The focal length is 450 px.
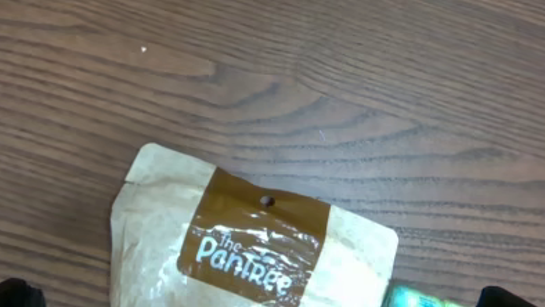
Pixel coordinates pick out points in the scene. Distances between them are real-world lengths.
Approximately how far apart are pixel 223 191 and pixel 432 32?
0.562ft

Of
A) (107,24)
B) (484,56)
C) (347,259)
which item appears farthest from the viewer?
(484,56)

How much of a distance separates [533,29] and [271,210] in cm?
21.8

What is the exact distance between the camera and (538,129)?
0.293 metres

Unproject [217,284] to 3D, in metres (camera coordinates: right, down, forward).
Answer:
(-0.027, 0.065, 0.224)

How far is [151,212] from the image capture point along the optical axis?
0.744ft

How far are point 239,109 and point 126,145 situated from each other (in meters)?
0.069

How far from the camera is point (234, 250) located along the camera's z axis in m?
0.229

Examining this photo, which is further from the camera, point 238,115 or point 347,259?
point 238,115

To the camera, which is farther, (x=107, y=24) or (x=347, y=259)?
(x=107, y=24)

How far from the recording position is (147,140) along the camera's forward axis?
0.846ft

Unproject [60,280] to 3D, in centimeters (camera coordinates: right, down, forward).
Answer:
(-11.6, 6.9, 24.0)

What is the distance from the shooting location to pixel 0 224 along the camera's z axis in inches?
9.46

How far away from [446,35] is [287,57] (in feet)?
0.350

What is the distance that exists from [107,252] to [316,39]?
0.581 feet

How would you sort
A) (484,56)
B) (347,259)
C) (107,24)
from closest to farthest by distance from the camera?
(347,259)
(107,24)
(484,56)

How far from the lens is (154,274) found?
0.217m

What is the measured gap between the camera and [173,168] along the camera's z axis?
24.7cm

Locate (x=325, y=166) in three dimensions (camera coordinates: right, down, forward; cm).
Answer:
(3.1, 0.8, 27.0)

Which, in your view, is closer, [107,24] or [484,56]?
[107,24]

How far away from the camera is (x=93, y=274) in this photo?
24.3 centimetres

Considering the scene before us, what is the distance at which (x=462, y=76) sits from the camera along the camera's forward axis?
11.48 inches

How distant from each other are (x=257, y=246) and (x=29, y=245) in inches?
4.96
